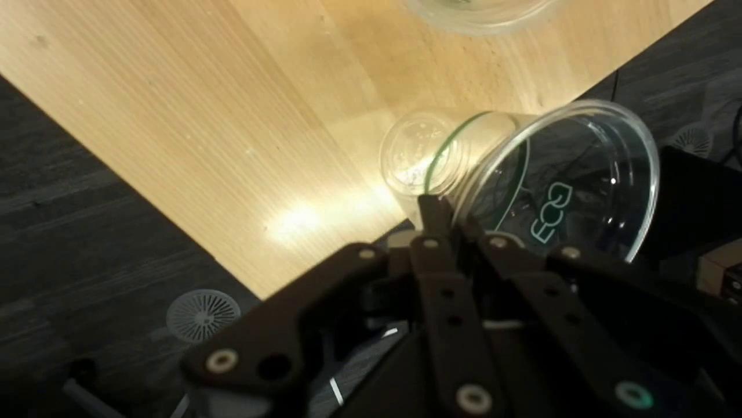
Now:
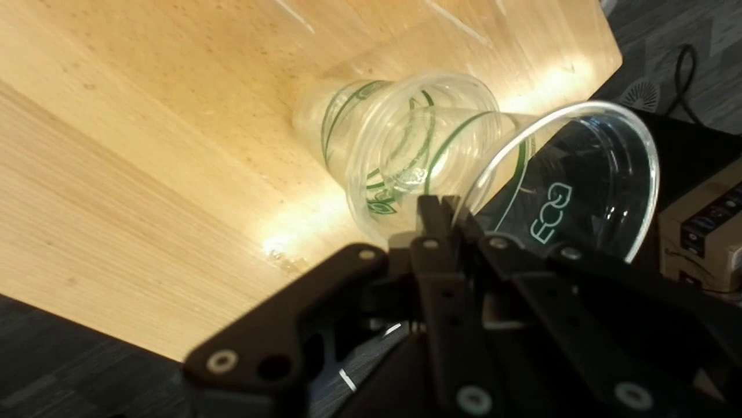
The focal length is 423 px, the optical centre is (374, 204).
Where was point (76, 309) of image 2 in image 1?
[46, 83]
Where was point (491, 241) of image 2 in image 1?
on the gripper
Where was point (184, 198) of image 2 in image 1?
out of view
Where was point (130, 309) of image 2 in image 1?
[112, 107]
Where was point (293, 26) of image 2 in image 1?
out of view
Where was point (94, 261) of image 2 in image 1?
[81, 21]
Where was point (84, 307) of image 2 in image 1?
[56, 85]
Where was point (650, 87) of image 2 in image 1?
[703, 134]
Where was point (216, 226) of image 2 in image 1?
[238, 24]
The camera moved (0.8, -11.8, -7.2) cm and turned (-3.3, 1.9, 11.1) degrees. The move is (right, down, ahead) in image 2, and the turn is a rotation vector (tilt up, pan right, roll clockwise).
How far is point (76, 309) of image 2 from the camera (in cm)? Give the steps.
Same point in image 1: (46, 83)
Lens distortion: small
Corrected for the turn = (46, 83) rotated by (3.3, -1.9, -11.1) degrees = (-2, 123)
Shift in y = 123 - 309 = -186 px
Pixels from centre = 123 - 204 = -81 px
Depth = (focal length * move down - pixels from centre * move ahead) / shift = (423 * (-11.8) - (-81) * (-7.2)) / (-186) = (-4991.4 - 583.2) / (-186) = -5574.6 / (-186) = 30.0 cm
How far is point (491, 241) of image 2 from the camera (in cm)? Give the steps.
Same point in image 1: it moves with the camera, so can't triangulate
Estimated depth ≈ 13.4 cm
